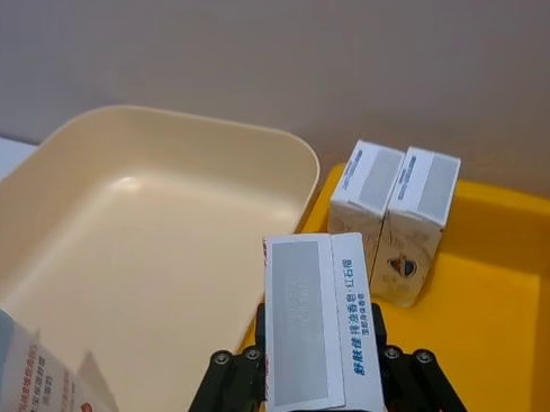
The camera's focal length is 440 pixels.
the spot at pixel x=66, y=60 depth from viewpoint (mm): 414
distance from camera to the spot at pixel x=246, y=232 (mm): 397
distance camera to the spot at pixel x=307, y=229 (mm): 301
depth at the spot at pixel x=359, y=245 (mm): 151
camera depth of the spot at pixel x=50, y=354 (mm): 247
